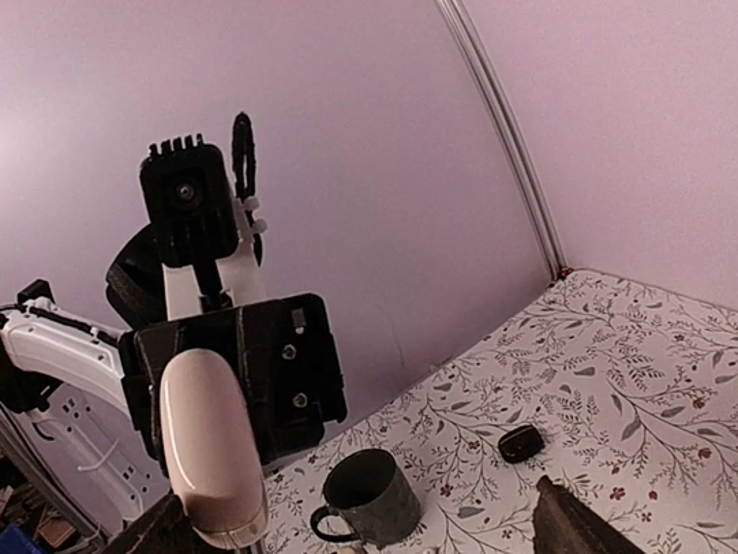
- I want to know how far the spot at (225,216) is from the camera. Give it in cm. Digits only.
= 18.5
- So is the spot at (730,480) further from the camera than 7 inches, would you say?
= yes
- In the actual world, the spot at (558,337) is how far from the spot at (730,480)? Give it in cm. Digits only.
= 36.8
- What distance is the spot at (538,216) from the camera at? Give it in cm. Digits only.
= 83.7
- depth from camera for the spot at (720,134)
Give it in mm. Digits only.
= 419
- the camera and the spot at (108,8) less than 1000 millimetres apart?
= yes
